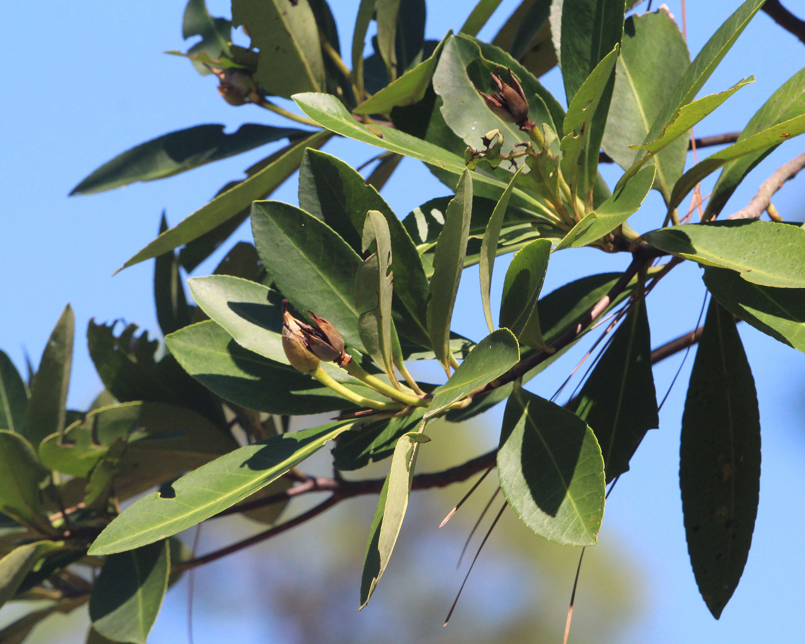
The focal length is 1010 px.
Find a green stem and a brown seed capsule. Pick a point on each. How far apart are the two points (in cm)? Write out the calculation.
Green stem: at (351, 394), depth ~ 33.7 cm
Brown seed capsule: at (509, 101), depth ~ 32.9 cm
Offset in the image plane ~ 10.9 cm
Depth offset = 33.7 - 32.9 = 0.8 cm
Straight-line distance = sqrt(offset in the image plane**2 + depth offset**2) = sqrt(10.9**2 + 0.8**2) = 10.9 cm
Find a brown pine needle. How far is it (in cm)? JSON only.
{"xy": [474, 560], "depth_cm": 38.1}
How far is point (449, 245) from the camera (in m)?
0.310
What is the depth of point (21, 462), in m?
0.456
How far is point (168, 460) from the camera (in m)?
0.501
